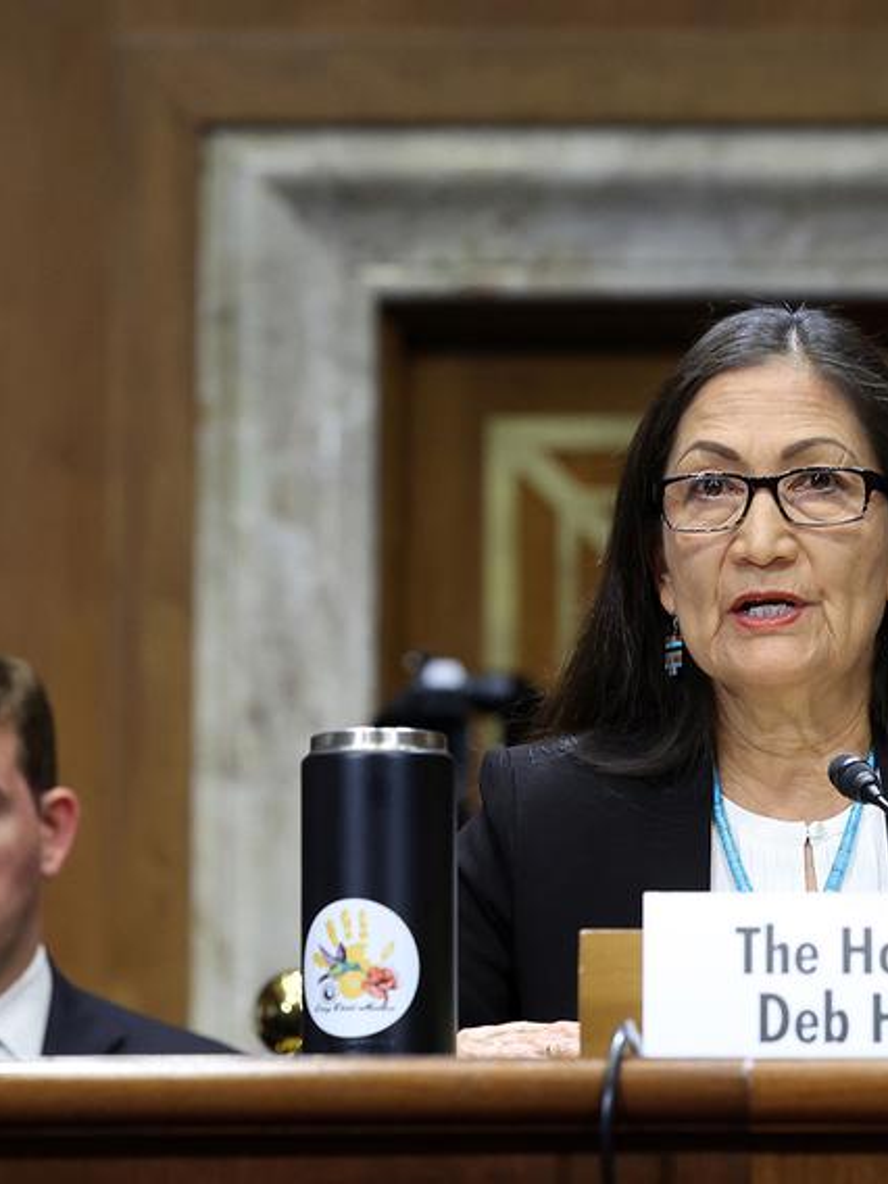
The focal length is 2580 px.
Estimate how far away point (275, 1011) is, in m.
3.03
